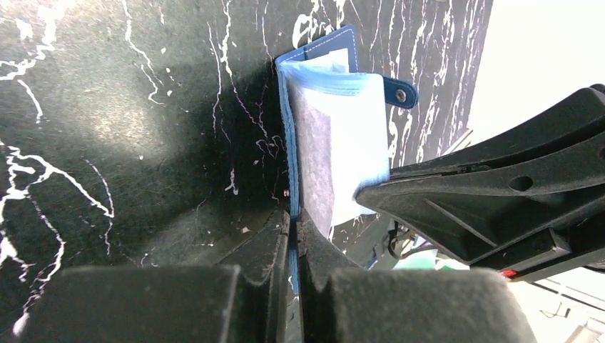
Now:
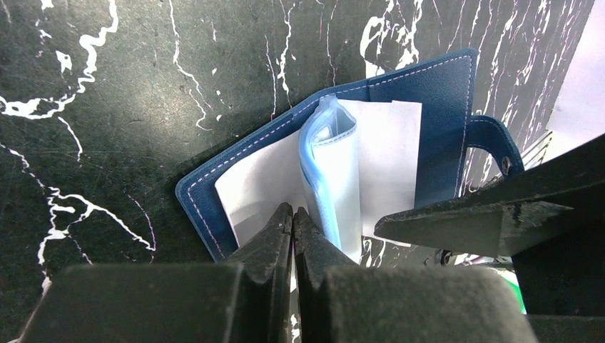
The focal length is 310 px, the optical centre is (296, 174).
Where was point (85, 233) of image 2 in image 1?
[44, 195]
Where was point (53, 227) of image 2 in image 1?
[12, 186]
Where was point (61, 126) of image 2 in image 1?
[21, 89]
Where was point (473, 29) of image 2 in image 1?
[390, 33]
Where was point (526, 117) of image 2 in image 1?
[448, 115]
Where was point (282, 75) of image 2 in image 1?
[224, 59]
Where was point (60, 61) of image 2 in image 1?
[20, 28]
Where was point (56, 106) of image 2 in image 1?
[15, 70]
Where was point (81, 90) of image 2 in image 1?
[40, 57]
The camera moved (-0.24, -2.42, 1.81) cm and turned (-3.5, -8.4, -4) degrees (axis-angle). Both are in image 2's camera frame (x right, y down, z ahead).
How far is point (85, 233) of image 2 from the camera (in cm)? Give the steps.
In image 1: (44, 195)
Lens distortion: small
Corrected for the turn = (44, 195) rotated by (3.5, 8.4, 4) degrees = (112, 160)
Disparity in y = 160 - 233 = -73 px
Pixels from centre = 160 - 174 = -14 px
Depth = (focal length * move down - pixels from centre * move ahead) / disparity = (310 * (-2.42) - (-14) * 1.81) / (-73) = (-750.2 - (-25.34)) / (-73) = -724.86 / (-73) = 9.9 cm
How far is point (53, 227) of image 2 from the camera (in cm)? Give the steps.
In image 1: (12, 186)
Lens distortion: small
Corrected for the turn = (12, 186) rotated by (3.5, 8.4, 4) degrees = (86, 151)
Disparity in y = 151 - 227 = -76 px
Pixels from centre = 151 - 174 = -23 px
Depth = (focal length * move down - pixels from centre * move ahead) / disparity = (310 * (-2.42) - (-23) * 1.81) / (-76) = (-750.2 - (-41.63)) / (-76) = -708.57 / (-76) = 9.3 cm
